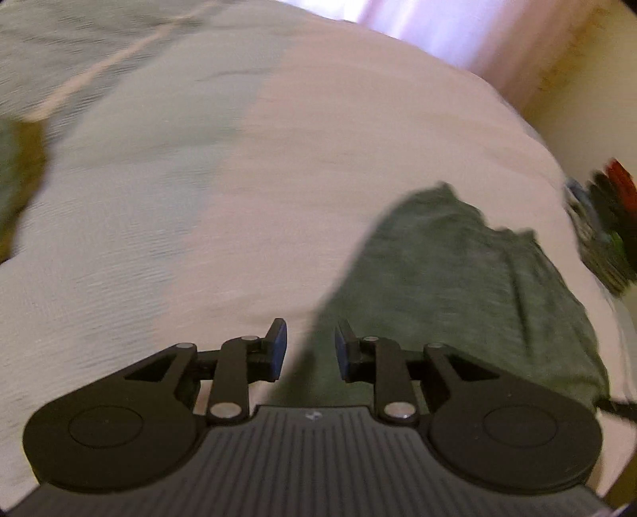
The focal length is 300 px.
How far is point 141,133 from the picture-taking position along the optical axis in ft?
0.973

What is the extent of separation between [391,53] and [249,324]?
931mm

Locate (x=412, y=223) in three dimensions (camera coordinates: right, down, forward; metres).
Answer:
(0.111, -0.046, 0.336)

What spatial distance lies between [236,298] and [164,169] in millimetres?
168

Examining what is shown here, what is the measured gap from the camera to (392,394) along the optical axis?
71 mm

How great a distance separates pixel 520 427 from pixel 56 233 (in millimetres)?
334

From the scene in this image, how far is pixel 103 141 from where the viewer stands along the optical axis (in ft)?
0.896

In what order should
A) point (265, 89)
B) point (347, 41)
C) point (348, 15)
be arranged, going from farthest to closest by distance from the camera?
point (348, 15) > point (347, 41) > point (265, 89)

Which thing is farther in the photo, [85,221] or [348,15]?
[348,15]

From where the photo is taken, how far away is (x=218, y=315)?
0.751 ft

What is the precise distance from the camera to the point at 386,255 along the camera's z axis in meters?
0.297

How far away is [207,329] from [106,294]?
0.296ft

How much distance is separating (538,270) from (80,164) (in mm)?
652

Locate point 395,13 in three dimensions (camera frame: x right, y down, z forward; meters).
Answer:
(0.424, -1.334, 1.160)

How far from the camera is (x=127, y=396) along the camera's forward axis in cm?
6.2

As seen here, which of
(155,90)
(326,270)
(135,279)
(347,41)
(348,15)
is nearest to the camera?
(135,279)

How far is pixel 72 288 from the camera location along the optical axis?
0.622 feet

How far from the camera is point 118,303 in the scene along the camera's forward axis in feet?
0.661

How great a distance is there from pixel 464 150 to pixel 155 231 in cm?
58.4

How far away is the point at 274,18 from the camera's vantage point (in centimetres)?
64.4

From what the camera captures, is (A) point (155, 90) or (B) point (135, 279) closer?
(B) point (135, 279)

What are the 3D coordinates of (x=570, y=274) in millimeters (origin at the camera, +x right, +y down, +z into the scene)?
(549, 24, 483)

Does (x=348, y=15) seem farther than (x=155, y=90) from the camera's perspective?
Yes
